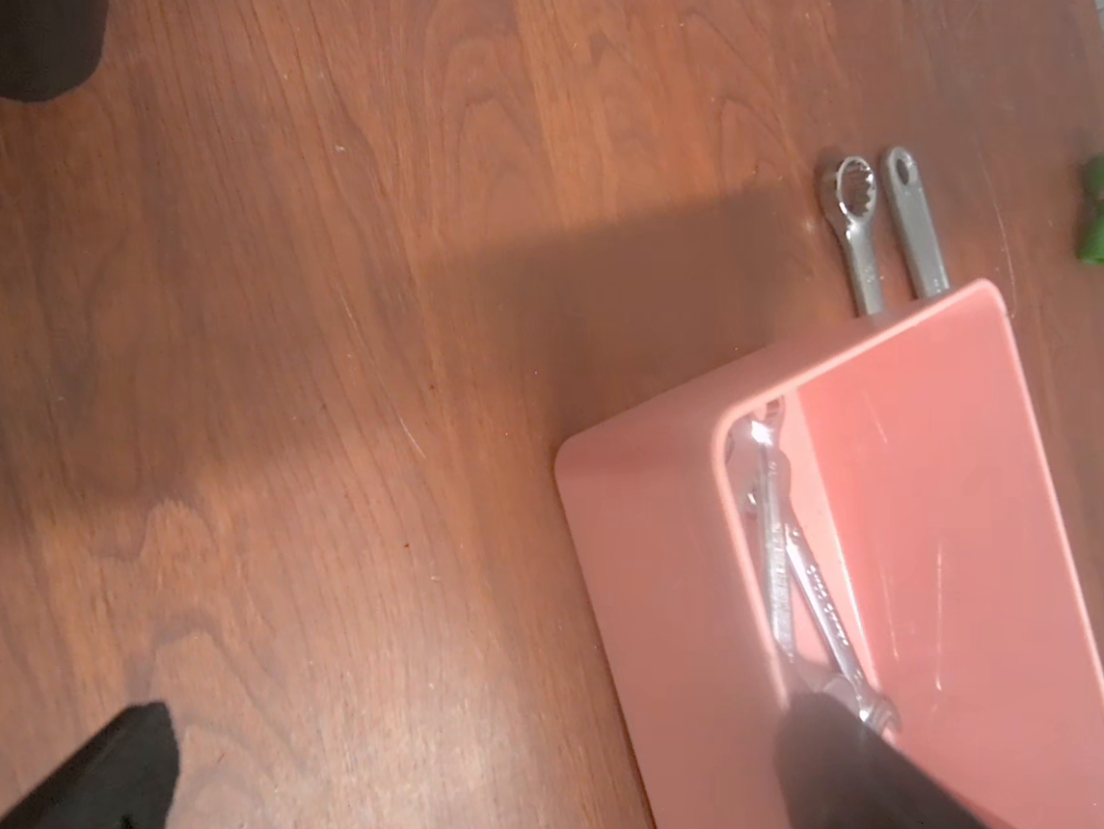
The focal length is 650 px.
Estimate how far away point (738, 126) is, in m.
0.30
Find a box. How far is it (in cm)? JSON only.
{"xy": [653, 558], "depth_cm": 19.0}
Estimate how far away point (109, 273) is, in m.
0.17
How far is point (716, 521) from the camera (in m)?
0.16
